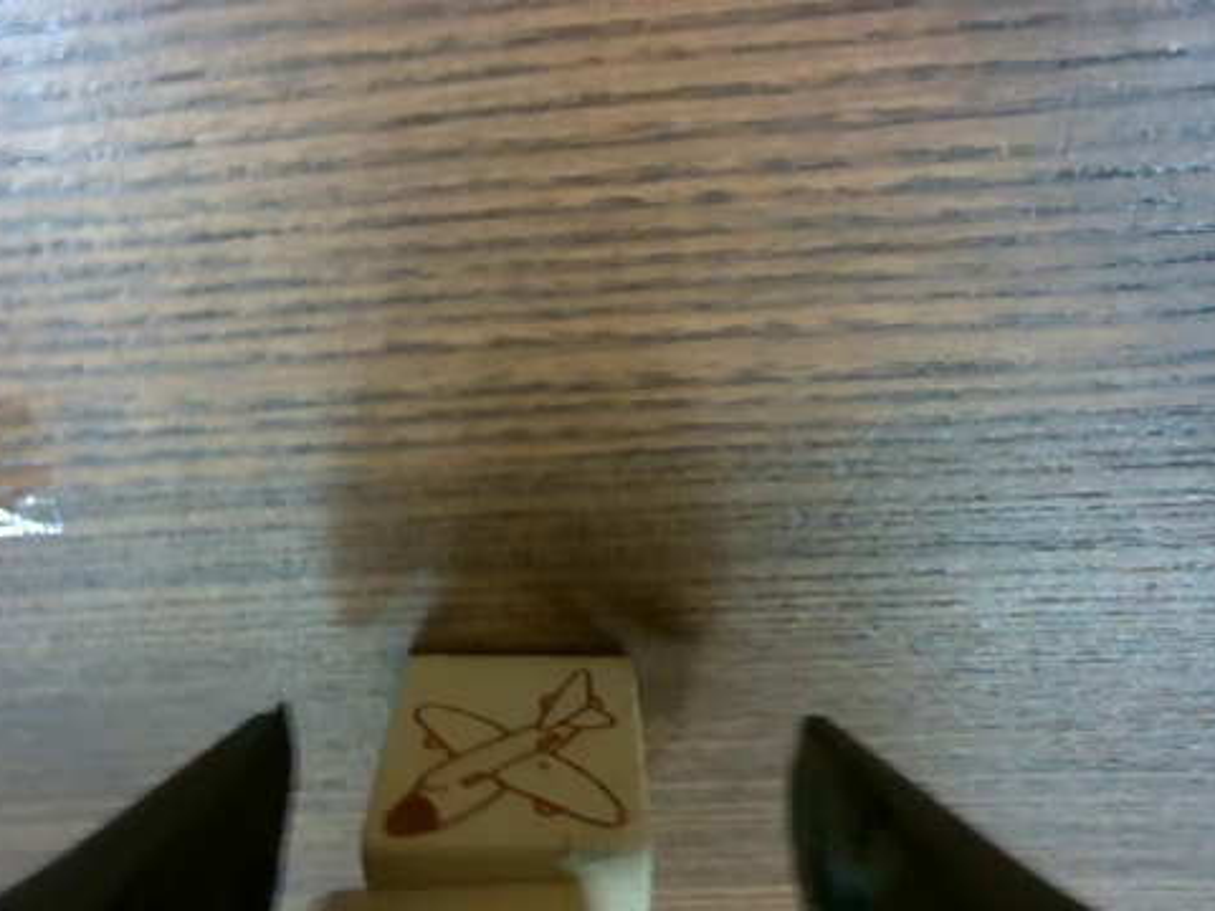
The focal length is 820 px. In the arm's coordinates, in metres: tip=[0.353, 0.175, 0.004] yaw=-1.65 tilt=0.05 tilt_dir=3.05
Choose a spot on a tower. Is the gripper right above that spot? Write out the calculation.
Tower: at (494, 762)
Spot straight below the gripper: (539, 754)
Offset right in the picture ≈ -0.005 m
Offset up in the picture ≈ 0.002 m
Picture right, in the arm's axes = (cos(yaw), sin(yaw)) = (cos(-1.65), sin(-1.65)) = (-0.079, -0.997)
Picture up, in the arm's axes = (-sin(yaw), cos(yaw)) = (0.997, -0.079)
Move = offset right × picture right + offset up × picture up = -0.005 × (-0.079, -0.997) + 0.002 × (0.997, -0.079) = (0.002, 0.005) m
Target = tip + move = (0.353, 0.175) + (0.002, 0.005) = (0.355, 0.180) m
Distance to move = √(0.002² + 0.005²) = 0.005 m
Lined up (within 0.02 m)? 0.005 < 0.02, so yes
